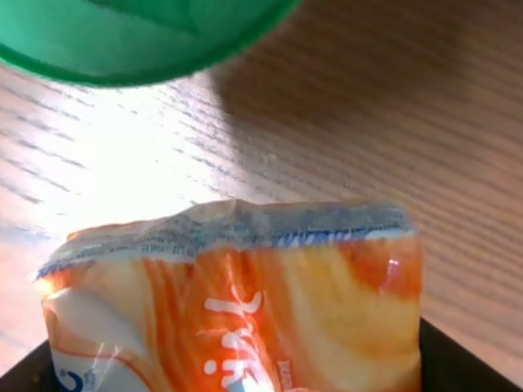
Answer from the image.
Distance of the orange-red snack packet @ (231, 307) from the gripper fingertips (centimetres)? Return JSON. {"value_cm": 3.3}
